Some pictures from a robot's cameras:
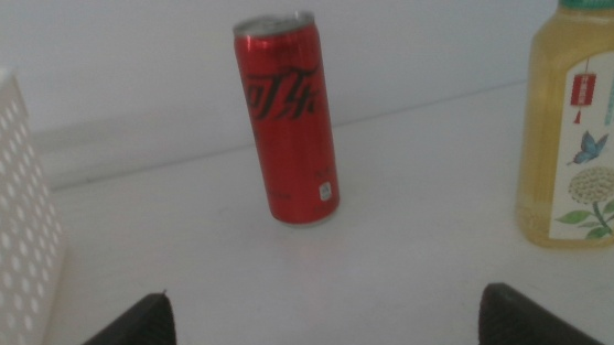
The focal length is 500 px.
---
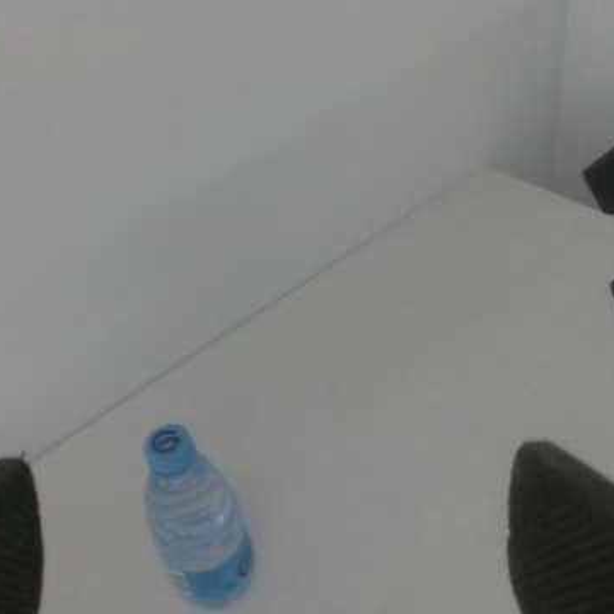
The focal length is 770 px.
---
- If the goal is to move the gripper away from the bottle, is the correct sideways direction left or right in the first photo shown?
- left
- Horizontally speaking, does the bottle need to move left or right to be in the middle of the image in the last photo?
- right
